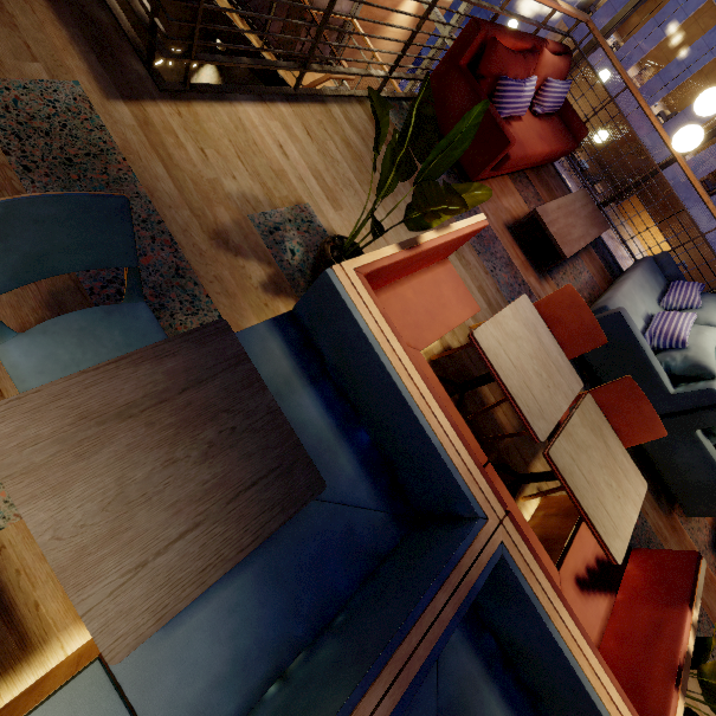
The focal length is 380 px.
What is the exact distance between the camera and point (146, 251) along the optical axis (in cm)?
195

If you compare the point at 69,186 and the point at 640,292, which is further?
the point at 640,292

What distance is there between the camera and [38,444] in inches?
34.7

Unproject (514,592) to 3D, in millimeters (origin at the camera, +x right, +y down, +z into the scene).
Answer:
(606, 907, 1472)

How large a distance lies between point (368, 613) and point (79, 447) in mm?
1019

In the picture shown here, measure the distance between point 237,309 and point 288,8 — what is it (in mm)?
7664

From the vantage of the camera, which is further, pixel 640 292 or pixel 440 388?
pixel 640 292

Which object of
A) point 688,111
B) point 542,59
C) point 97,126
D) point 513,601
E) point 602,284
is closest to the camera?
point 513,601

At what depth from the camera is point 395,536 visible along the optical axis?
1.63m

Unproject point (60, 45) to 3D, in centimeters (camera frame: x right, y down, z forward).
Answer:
(-165, -174, 210)

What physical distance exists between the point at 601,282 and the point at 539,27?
297cm

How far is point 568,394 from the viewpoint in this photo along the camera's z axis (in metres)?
2.11

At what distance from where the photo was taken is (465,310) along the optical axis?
7.98 ft

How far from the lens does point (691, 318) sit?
146 inches

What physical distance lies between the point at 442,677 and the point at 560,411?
133cm

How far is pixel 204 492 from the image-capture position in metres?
1.02

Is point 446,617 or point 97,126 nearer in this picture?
point 446,617

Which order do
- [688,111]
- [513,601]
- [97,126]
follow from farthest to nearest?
[688,111]
[97,126]
[513,601]

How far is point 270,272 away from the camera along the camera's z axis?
230 centimetres

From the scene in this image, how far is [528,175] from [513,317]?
145 inches

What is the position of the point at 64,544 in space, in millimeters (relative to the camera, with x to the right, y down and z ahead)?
(-652, 415, 845)

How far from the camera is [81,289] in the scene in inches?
68.3

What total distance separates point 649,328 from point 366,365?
3.60 metres
